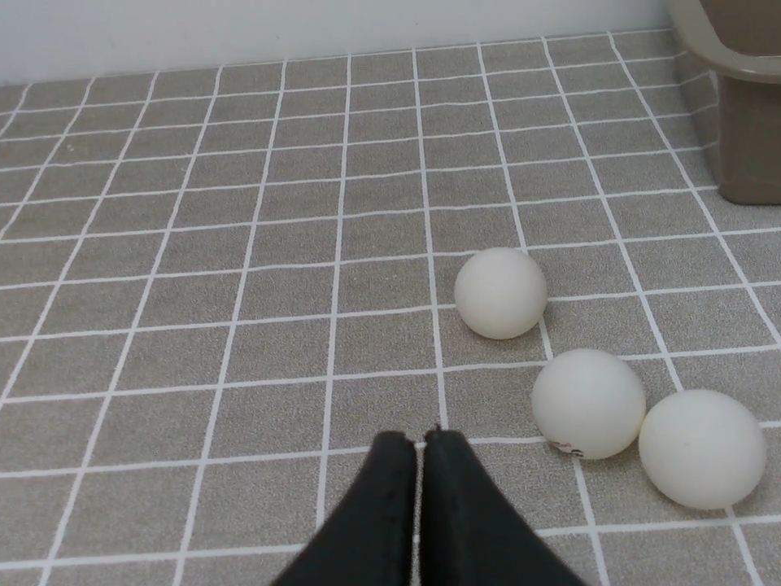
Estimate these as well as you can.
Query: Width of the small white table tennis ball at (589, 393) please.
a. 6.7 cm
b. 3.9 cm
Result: b
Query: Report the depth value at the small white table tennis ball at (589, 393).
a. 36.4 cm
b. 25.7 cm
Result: b
